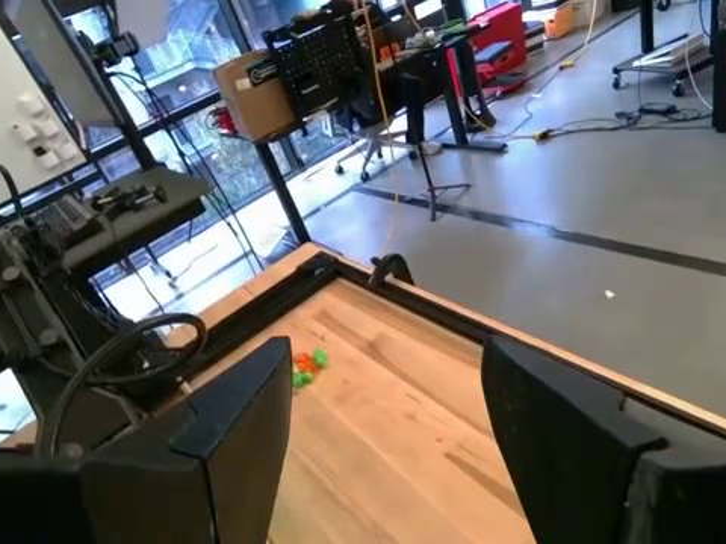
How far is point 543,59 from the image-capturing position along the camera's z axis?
4576 mm

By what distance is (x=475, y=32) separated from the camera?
10.420 feet

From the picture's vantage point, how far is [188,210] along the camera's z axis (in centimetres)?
111.3

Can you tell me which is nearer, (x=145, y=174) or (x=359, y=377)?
(x=359, y=377)

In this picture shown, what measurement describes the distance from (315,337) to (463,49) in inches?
126.44

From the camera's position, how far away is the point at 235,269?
309.1 centimetres

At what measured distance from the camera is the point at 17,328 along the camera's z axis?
34.0cm

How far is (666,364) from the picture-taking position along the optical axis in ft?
5.107

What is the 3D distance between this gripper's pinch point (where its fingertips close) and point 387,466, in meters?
0.440

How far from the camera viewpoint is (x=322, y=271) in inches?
34.25

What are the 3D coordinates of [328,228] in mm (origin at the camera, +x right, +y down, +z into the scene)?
(-225, -282, 3214)

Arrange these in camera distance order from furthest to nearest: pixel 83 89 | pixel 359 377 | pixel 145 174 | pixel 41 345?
pixel 145 174 → pixel 83 89 → pixel 359 377 → pixel 41 345

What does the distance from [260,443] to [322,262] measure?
2.679 feet

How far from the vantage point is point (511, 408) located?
0.091m

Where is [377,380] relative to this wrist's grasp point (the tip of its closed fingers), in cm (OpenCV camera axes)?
(1.0, 11.8, 51.0)

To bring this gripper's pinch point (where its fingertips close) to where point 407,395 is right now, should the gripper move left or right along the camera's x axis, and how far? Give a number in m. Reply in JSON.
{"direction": "right", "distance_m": 0.045}

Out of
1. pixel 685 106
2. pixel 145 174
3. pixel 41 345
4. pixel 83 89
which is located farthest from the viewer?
pixel 685 106

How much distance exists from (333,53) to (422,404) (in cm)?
222.3

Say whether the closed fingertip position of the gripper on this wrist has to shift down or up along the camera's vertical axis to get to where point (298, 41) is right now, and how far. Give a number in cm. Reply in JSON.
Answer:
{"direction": "up", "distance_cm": 110.0}

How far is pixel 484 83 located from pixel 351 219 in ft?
6.718

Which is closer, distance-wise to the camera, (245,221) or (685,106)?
(685,106)

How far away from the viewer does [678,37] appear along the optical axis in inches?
143.98

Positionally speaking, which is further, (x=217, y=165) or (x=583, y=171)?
(x=217, y=165)

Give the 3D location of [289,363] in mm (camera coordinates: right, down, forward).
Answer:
(-15, 19, 100)

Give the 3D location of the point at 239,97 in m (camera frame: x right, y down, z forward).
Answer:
(-0.592, -0.837, 2.326)

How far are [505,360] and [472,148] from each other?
363.2 centimetres

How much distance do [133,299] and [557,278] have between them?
2.548 meters
